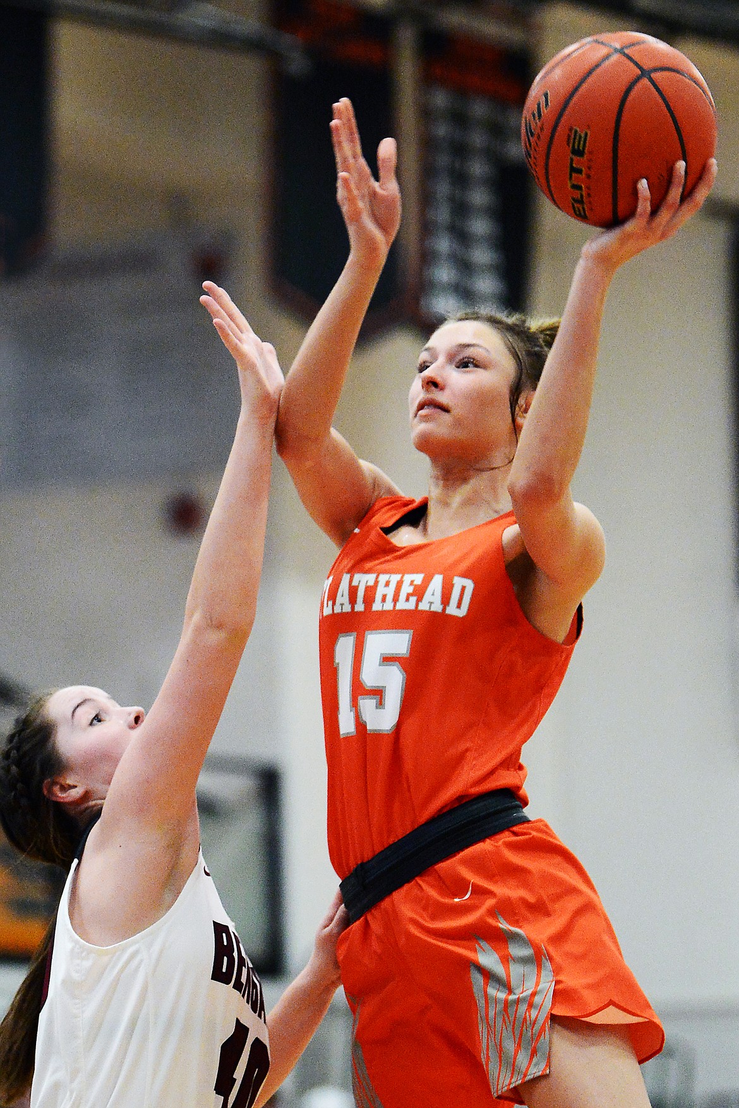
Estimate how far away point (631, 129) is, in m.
6.459
